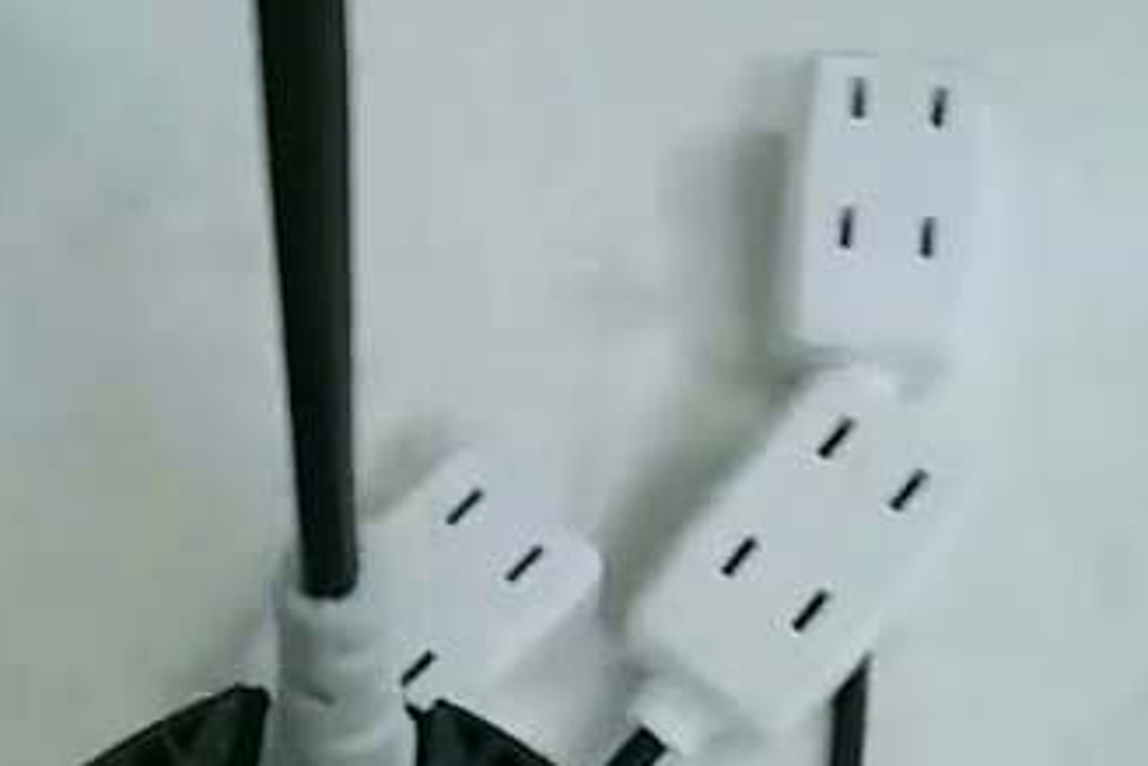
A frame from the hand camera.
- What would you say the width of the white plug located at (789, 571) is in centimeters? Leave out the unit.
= 3.0
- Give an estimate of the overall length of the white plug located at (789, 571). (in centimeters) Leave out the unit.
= 6.1
